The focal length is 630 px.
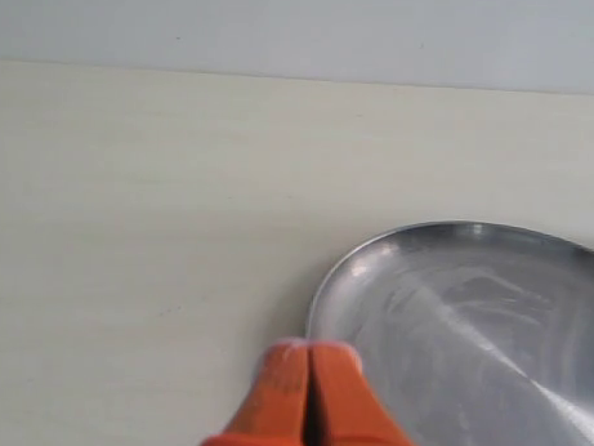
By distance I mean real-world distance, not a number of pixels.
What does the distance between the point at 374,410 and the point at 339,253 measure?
33.8cm

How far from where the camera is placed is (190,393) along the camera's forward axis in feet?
1.06

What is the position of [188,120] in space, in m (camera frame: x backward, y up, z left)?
(-0.564, 0.091, 0.096)

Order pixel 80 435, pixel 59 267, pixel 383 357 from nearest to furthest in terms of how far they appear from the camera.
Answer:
pixel 80 435, pixel 383 357, pixel 59 267

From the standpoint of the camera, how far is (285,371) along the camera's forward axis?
10.2cm

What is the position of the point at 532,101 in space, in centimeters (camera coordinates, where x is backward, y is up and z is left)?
(-67.8, 13.0, -25.2)

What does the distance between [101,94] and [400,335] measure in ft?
1.22

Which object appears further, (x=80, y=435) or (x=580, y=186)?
(x=580, y=186)

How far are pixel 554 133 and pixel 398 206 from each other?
232mm

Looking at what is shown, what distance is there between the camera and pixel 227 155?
1.711 ft

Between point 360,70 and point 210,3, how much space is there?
6.56 inches

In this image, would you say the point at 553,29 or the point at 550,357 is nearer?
the point at 550,357

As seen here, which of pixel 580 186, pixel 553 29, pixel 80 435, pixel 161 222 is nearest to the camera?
pixel 80 435

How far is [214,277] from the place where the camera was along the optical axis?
1.304ft

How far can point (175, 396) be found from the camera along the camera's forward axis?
1.053ft

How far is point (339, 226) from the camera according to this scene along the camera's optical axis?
0.46 meters

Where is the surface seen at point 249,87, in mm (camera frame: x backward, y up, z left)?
(-635, 136, 48)

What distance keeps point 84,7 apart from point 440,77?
36.4 cm

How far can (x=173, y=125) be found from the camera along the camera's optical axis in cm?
55.3

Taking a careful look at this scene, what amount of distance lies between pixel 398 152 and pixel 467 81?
0.19m

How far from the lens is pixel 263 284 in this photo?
0.40 metres

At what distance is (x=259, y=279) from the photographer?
400 millimetres

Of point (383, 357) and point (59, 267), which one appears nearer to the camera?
point (383, 357)
